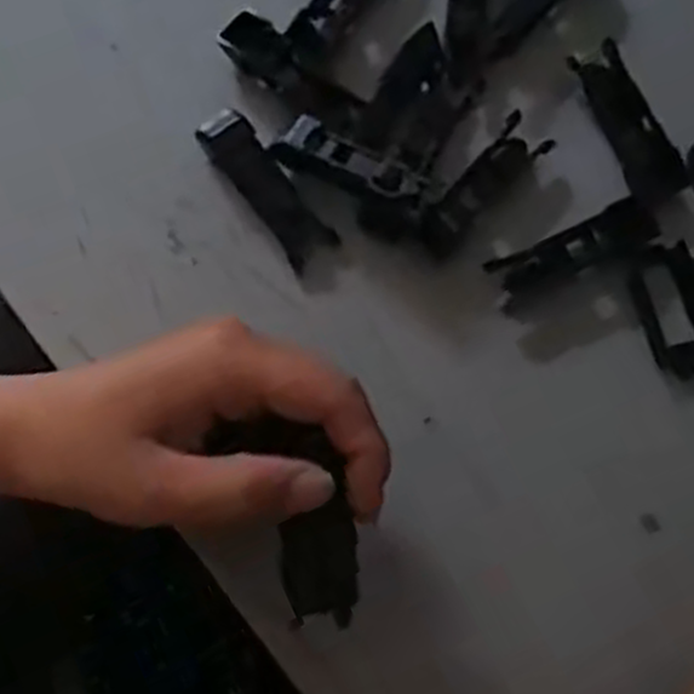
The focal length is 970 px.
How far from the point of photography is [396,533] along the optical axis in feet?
1.16

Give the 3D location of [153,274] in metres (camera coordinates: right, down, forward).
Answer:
(-0.073, -0.028, 0.364)

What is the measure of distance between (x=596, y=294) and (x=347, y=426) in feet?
0.43

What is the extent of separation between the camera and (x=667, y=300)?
373 mm

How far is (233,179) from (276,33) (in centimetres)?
6.3

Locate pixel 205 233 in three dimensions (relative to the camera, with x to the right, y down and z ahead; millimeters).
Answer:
(-54, -43, 364)

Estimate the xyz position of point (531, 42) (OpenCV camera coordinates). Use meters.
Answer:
(0.074, -0.122, 0.386)

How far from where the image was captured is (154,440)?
0.28 meters

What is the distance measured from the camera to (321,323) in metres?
0.36

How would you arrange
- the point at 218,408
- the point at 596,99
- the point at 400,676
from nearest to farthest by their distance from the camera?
the point at 218,408, the point at 400,676, the point at 596,99

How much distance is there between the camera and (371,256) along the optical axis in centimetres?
36.6

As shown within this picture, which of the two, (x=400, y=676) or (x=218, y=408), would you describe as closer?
(x=218, y=408)

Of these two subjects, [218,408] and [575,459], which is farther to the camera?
[575,459]

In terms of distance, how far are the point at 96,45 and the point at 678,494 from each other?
0.927 feet

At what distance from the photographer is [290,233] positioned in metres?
0.36

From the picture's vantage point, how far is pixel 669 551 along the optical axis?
1.168ft

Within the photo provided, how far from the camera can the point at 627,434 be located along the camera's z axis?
0.36m

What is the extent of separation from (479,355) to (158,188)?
13.7 centimetres

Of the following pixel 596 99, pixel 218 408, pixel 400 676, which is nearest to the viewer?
pixel 218 408

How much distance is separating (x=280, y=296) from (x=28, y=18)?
153mm

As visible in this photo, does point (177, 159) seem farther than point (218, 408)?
Yes

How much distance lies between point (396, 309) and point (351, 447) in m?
0.09

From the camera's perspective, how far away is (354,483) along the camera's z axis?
29.4 cm
